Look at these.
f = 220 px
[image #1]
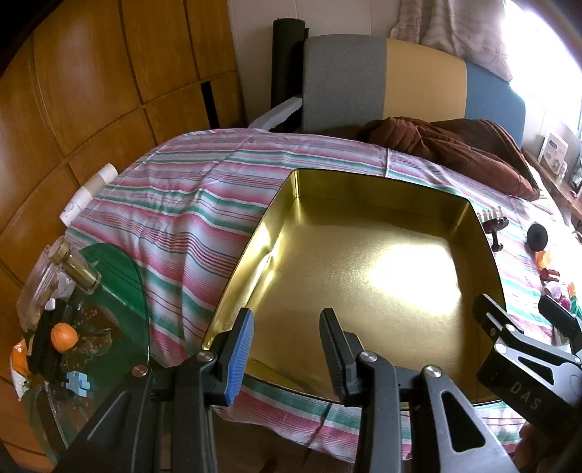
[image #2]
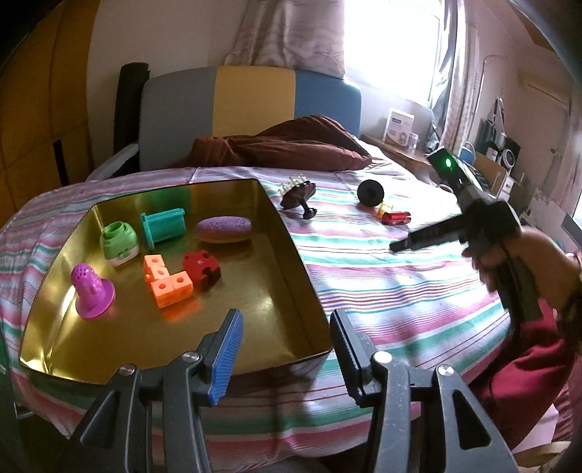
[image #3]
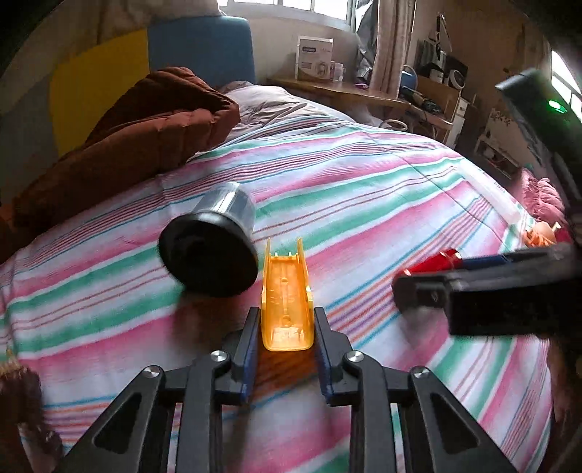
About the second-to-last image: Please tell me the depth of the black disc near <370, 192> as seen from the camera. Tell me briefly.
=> Somewhere near 42.2 centimeters.
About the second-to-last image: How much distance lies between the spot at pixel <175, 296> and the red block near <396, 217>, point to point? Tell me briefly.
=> 38.1 centimeters or so.
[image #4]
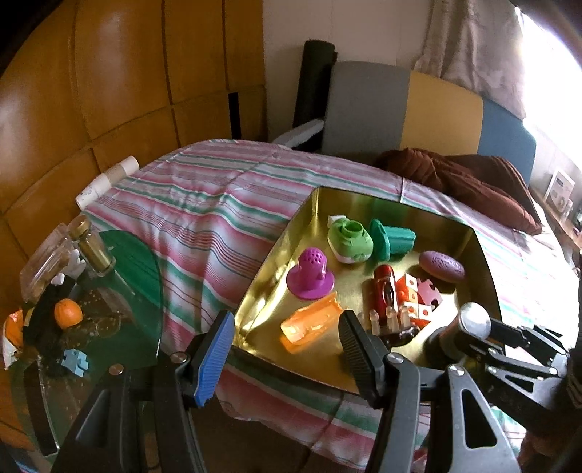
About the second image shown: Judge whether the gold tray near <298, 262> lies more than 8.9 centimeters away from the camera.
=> Yes.
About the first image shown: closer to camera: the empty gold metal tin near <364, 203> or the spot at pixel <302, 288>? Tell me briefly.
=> The spot at pixel <302, 288> is closest.
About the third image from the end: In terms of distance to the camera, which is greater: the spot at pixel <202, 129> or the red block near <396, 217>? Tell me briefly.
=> The spot at pixel <202, 129> is more distant.
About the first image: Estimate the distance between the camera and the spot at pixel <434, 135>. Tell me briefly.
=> I'd estimate 40.7 centimeters.
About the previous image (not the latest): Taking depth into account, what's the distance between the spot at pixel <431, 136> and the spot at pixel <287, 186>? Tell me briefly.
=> My estimate is 182.7 centimeters.
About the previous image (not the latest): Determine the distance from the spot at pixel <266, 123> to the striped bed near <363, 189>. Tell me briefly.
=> About 26.3 centimeters, straight-line.
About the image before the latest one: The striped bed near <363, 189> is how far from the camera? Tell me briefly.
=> Around 22.1 centimeters.
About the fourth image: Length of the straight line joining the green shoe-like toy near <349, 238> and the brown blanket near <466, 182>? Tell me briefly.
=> Approximately 43.0 centimeters.
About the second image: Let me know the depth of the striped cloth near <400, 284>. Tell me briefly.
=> The camera is 26.0 centimeters from the striped cloth near <400, 284>.
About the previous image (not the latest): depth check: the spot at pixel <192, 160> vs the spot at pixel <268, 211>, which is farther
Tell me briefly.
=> The spot at pixel <192, 160> is more distant.
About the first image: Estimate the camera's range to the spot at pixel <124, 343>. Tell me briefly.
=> It's about 21.2 centimeters away.
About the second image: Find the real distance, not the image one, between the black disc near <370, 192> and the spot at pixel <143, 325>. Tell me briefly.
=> That's roughly 44.0 centimeters.
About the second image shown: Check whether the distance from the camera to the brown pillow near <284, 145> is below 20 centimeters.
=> No.
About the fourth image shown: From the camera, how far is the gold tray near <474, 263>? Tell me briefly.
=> The camera is 24.3 centimeters from the gold tray near <474, 263>.
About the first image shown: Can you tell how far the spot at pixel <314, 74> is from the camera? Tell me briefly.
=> 76.7 centimeters from the camera.
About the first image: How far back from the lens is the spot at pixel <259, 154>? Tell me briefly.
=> 45.9 centimeters from the camera.
